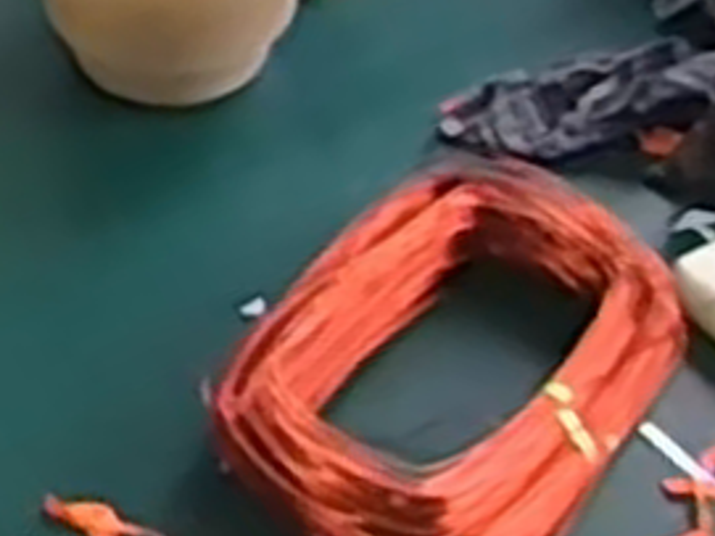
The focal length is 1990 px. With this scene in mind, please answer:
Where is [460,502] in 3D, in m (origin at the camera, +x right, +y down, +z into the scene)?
(0.034, 0.077, 0.653)

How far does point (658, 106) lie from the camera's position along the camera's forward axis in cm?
82.0

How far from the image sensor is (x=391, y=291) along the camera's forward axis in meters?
0.74

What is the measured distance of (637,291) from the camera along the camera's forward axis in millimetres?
734

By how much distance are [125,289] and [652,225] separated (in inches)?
8.61

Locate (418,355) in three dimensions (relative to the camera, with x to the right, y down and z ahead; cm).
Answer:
(2.3, 3.3, 74.6)

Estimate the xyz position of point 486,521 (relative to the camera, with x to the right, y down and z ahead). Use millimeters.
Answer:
(43, 84, 660)

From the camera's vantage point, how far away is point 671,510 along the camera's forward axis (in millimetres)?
693

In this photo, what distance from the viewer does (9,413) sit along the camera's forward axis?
0.71 m

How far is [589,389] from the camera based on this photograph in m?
0.69

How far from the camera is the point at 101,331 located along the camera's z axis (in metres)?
0.74

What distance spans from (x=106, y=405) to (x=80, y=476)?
3.5 cm

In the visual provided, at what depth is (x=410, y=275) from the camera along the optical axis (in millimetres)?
744

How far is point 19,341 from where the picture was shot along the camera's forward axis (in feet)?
2.42
